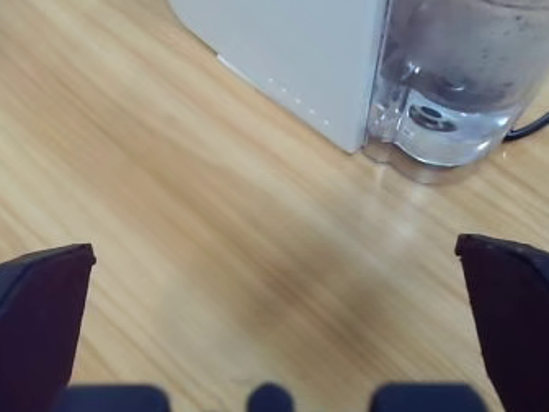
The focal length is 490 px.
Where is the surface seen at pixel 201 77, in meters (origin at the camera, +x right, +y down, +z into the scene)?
(-0.052, -0.090, 0.360)

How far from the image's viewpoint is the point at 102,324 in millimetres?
293

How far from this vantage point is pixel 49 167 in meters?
0.34

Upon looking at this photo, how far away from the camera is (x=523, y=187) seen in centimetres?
30.7

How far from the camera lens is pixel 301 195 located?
12.50 inches

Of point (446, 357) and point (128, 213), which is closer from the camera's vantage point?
point (446, 357)

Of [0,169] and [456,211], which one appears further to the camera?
[0,169]

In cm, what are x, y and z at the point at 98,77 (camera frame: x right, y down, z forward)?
(-12.8, -9.3, 36.8)

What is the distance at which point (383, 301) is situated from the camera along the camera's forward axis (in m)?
0.28

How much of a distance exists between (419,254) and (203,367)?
0.482 ft

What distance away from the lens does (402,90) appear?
0.824ft

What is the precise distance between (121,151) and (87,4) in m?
0.14

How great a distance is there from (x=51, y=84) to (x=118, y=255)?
14.8cm

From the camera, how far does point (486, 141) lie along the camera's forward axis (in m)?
0.27

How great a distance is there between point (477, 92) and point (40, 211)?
0.27 metres

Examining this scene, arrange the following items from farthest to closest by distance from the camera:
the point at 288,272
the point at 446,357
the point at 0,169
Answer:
1. the point at 0,169
2. the point at 288,272
3. the point at 446,357

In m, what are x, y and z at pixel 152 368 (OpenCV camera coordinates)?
(-0.073, 0.097, 0.280)

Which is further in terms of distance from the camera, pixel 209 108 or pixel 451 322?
pixel 209 108

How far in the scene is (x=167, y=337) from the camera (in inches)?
11.29

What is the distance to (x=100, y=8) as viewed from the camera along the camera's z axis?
1.292 feet

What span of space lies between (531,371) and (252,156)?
0.845 ft

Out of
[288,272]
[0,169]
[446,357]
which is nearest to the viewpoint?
[446,357]

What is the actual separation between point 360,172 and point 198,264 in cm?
12.0
